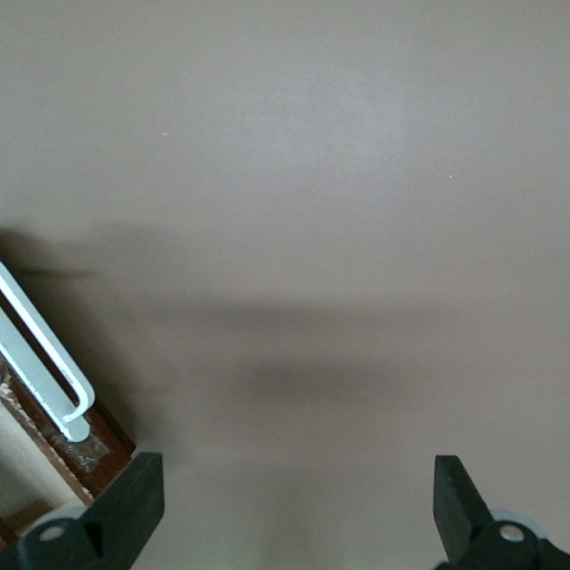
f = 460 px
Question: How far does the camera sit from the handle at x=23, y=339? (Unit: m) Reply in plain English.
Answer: 0.413 m, roughly.

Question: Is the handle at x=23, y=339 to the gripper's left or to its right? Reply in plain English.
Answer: Left for the handle at x=23, y=339.

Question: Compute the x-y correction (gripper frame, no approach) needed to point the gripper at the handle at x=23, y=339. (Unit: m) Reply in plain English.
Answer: The gripper should go 0.262 m to the left and 0.032 m down.

